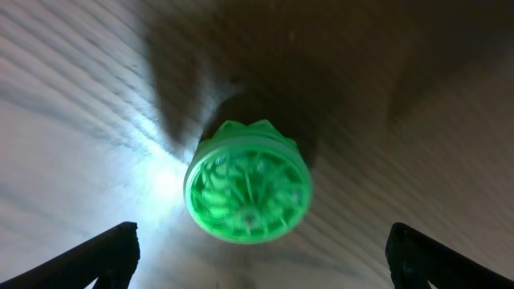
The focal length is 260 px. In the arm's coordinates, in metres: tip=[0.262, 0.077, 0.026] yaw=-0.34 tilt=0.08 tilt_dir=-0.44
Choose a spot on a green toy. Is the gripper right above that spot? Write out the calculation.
Green toy: at (249, 185)
Where the gripper would land: (255, 218)
Offset right in the image ≈ -0.002 m
Offset up in the image ≈ 0.014 m
Image right, in the arm's axes = (cos(yaw), sin(yaw)) = (cos(-0.34), sin(-0.34)) = (0.943, -0.333)
Image up, in the arm's axes = (-sin(yaw), cos(yaw)) = (0.333, 0.943)
Move = offset right · image right + offset up · image up = -0.002 · (0.943, -0.333) + 0.014 · (0.333, 0.943) = (0.003, 0.014) m
New position = tip + move = (0.262, 0.077) + (0.003, 0.014) = (0.265, 0.091) m
Length of the move = √(0.003² + 0.014²) = 0.014 m
Lined up (within 0.02 m)? 0.014 < 0.02, so yes
